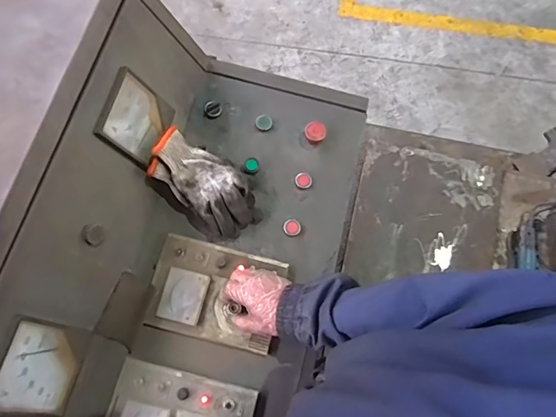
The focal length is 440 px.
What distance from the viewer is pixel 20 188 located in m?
0.540

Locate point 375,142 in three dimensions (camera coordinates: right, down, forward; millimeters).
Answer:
(381, -259, 1729)

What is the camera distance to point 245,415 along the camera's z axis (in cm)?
64.2

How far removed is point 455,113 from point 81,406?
2.275 m

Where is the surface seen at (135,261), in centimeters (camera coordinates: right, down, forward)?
(-23.0, 8.5, 71.0)

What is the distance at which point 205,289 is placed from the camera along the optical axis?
0.699 metres

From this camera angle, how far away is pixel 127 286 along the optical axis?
0.689 meters

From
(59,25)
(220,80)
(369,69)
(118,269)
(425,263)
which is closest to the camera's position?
(59,25)

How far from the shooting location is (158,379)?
638 mm

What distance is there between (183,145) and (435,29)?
2.365m

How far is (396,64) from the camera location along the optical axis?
2.589 m

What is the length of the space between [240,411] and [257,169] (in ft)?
1.330

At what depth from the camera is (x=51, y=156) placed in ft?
1.885

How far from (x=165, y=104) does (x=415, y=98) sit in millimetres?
2030

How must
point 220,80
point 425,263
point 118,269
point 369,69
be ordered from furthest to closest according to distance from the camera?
point 369,69 > point 425,263 > point 220,80 > point 118,269

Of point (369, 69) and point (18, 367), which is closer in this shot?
point (18, 367)

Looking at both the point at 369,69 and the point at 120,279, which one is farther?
the point at 369,69

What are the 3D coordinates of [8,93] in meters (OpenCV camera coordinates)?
(-0.357, -0.153, 0.584)

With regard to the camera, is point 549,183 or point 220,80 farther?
point 549,183

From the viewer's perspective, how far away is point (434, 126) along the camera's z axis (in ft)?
7.797

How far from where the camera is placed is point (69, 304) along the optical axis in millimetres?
618

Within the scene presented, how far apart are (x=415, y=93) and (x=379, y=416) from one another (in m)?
2.418

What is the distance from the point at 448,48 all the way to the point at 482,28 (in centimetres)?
22.7
